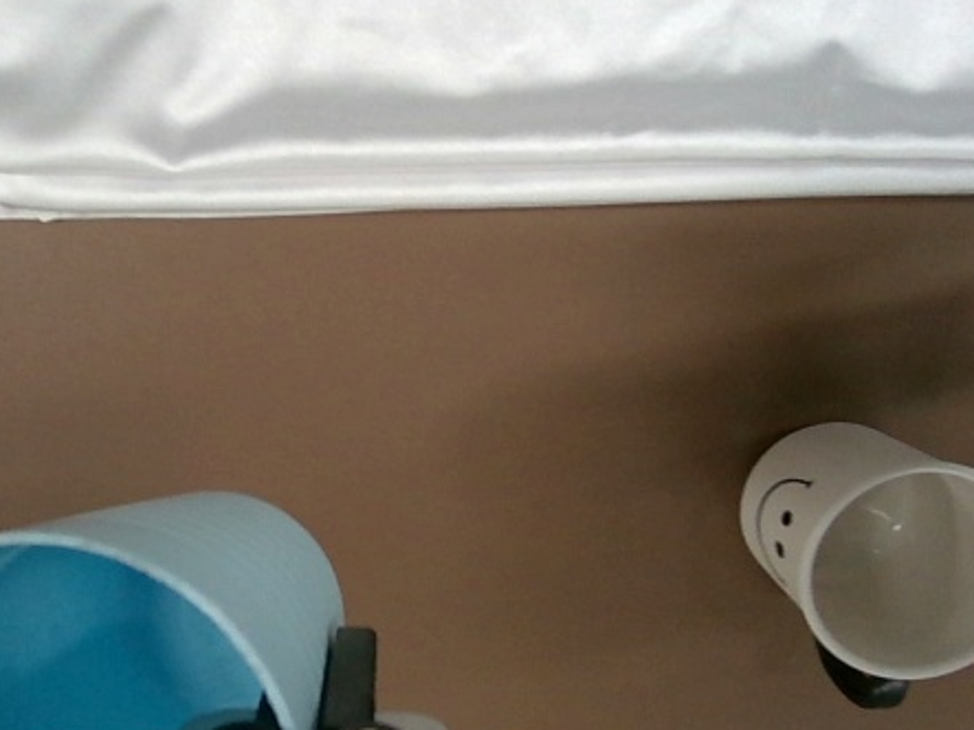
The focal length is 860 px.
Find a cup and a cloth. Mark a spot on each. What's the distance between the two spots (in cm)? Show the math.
Cup: at (904, 550), depth: about 40.5 cm
Cloth: at (150, 27), depth: about 39.6 cm
Gap across the image: about 43.5 cm
Depth gap = 40.5 - 39.6 = 0.9 cm
Total distance = sqrt(gap across the image^2 + depth gap^2) = sqrt(43.5^2 + 0.9^2) = 43.5 cm
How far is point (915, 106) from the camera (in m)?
0.38
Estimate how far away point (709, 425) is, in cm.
42.2
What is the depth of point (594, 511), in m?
0.43
